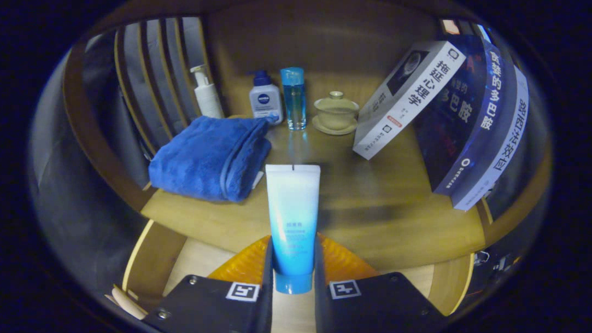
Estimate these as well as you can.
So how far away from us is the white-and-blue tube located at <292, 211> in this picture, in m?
around 0.121 m
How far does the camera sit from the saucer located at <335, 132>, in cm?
around 30.3 cm
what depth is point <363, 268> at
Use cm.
around 8.1 cm
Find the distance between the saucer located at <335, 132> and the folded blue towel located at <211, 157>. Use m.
around 0.208 m
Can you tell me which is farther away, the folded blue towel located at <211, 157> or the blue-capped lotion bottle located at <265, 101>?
the blue-capped lotion bottle
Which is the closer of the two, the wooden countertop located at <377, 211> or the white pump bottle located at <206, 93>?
the wooden countertop
